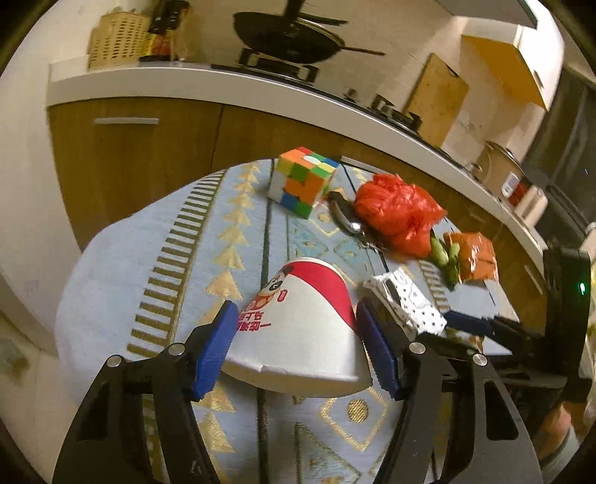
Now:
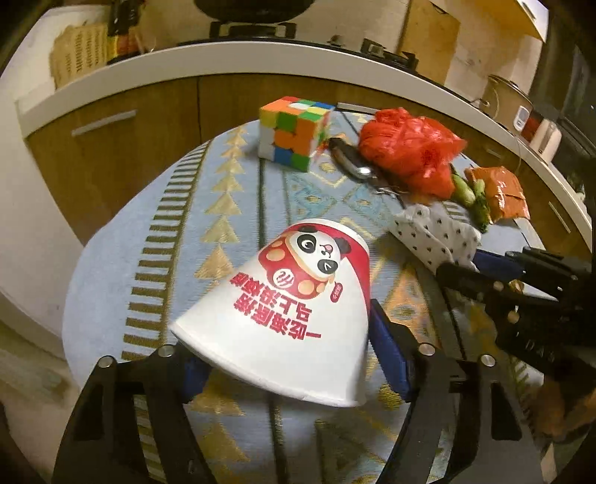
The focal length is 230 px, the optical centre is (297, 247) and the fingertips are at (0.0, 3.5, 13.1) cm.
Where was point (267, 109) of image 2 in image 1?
[285, 158]
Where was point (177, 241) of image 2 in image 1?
[191, 257]
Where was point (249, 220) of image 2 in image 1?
[254, 252]
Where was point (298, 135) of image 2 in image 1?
[306, 186]
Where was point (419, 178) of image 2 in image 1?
[401, 239]
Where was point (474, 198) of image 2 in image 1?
[448, 260]
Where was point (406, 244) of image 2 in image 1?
[379, 296]
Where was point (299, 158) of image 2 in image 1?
[303, 206]
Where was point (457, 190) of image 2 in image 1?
[433, 251]
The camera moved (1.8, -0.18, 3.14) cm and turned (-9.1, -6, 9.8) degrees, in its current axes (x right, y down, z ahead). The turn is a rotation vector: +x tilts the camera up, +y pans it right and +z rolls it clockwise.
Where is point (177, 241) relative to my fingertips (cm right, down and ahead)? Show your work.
Match in image 1: (191, 257)
Lens distortion: large, but it mostly cancels out here
With the camera's turn undone = (191, 257) rotated by (9.1, 6, -9.8) degrees = (219, 236)
Shift in x = 219 − 177 = 42 px
Pixels from centre = 219 − 297 = -78 px
Depth = (focal length × move right − pixels from centre × move ahead) / shift = (230 × 1.8 − (-78) × 3.14) / 42 = (414 − (-244.92)) / 42 = 658.92 / 42 = 15.7 cm
Right of the camera ≈ -9.1 cm
Down from the camera ≈ -0.4 cm
From the fingertips = (right, down, depth) − fingertips = (-9.1, -0.4, 15.7) − (0.0, 3.5, 13.1) = (-9.1, -3.9, 2.6) cm
Between the fingers? no
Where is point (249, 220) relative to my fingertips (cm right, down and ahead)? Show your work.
Match in image 1: (254, 252)
Lens distortion: small
With the camera's turn undone = (254, 252) rotated by (9.1, 6, -9.8) degrees = (277, 221)
Shift in x = 277 − 249 = 28 px
Pixels from centre = 277 − 297 = -20 px
Depth = (focal length × move right − pixels from centre × move ahead) / shift = (230 × 1.8 − (-20) × 3.14) / 28 = (414 − (-62.8)) / 28 = 476.8 / 28 = 17.0 cm
Right of the camera ≈ -3.7 cm
Down from the camera ≈ -2.0 cm
From the fingertips = (right, down, depth) − fingertips = (-3.7, -2.0, 17.0) − (0.0, 3.5, 13.1) = (-3.7, -5.5, 3.9) cm
Between the fingers? no
